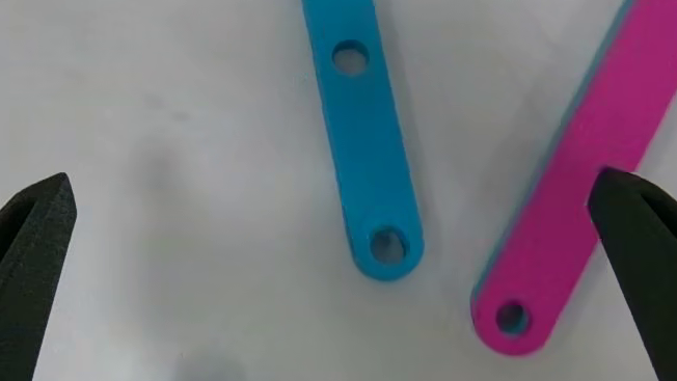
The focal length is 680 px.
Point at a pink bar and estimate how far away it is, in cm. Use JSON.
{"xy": [549, 246], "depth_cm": 16.7}
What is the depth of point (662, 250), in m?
0.102
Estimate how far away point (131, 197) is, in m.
0.179
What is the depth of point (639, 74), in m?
0.171
